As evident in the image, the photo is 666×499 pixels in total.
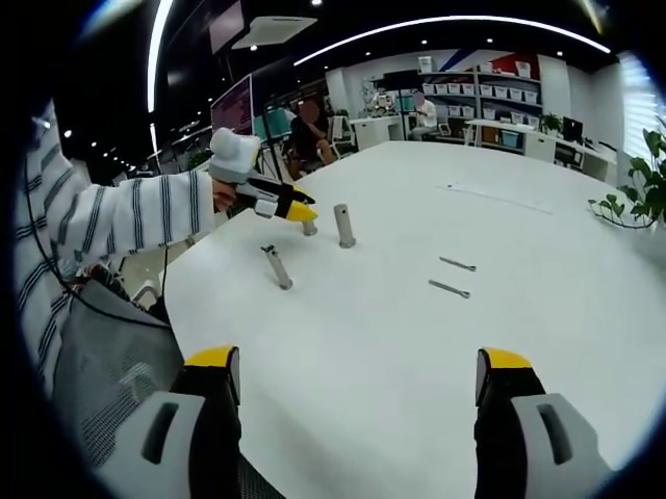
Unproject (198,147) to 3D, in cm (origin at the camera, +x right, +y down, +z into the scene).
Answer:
(-369.7, -268.5, 410.0)

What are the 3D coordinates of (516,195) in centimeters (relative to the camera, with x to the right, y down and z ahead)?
(39.0, -13.5, 38.3)

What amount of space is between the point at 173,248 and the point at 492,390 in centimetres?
352.2

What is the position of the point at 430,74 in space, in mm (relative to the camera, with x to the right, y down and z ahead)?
(1904, -4116, 3499)

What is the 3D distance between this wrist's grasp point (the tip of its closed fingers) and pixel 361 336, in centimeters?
8.7

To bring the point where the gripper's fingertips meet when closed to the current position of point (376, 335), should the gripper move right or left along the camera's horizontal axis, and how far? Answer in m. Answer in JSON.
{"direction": "right", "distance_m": 0.025}

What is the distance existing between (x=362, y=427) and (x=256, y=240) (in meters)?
0.375

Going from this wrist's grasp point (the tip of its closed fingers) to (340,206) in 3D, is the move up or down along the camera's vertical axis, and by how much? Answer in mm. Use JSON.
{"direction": "up", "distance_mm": 130}

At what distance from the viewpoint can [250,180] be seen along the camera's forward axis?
1.069 feet

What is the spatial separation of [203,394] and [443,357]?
187 millimetres

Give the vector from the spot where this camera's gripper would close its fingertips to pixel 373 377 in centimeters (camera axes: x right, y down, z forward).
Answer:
(1.9, 4.6, 4.6)

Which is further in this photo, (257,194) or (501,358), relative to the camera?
(257,194)

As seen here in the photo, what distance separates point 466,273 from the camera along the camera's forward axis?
0.806 ft

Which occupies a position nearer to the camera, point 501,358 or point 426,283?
point 501,358

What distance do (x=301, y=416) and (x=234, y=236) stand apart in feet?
1.357

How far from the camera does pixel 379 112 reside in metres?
3.817

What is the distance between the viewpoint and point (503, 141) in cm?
324.3

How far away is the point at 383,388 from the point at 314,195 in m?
0.478

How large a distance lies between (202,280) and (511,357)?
43.4 cm

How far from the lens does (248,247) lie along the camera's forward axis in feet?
1.302

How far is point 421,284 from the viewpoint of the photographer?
0.250m

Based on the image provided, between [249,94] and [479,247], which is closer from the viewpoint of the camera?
[479,247]

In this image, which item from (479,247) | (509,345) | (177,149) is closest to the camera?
(509,345)

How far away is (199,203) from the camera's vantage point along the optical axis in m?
0.263

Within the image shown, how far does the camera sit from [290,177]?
2298 millimetres

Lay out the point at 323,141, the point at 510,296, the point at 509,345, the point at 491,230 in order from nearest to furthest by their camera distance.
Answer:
the point at 509,345
the point at 510,296
the point at 491,230
the point at 323,141

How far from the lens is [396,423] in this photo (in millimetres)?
134
